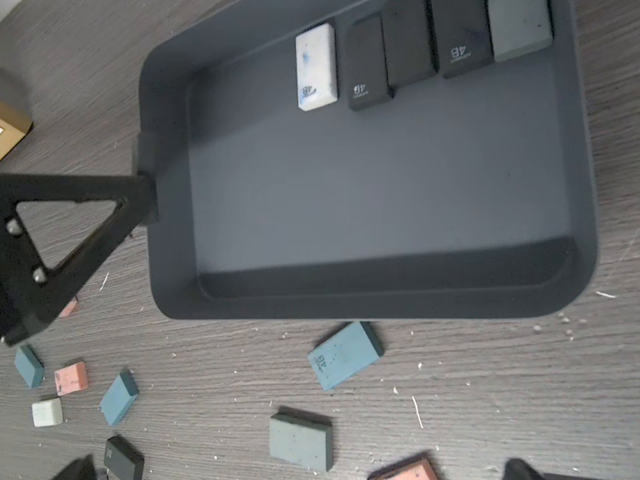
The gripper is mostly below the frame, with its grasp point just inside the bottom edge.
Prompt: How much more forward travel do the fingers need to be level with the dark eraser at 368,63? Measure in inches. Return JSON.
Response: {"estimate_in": 7.9}

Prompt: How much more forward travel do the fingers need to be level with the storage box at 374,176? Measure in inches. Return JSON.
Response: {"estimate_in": 7.1}

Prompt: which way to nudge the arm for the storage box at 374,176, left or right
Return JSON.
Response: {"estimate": "right"}

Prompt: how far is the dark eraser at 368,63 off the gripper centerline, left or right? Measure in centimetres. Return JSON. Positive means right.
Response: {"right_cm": 3.5}

